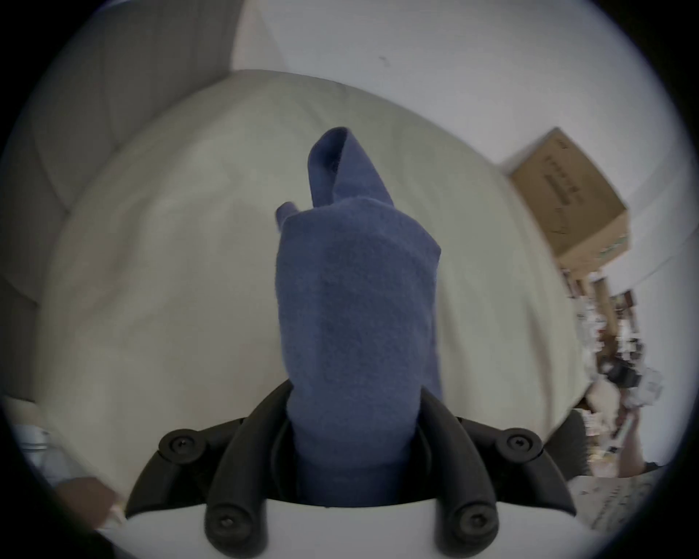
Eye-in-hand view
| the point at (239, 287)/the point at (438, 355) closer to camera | The point at (239, 287). |
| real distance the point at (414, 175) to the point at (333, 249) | 400mm. |
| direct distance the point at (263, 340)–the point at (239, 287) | 57mm. |
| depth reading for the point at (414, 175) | 380mm. |
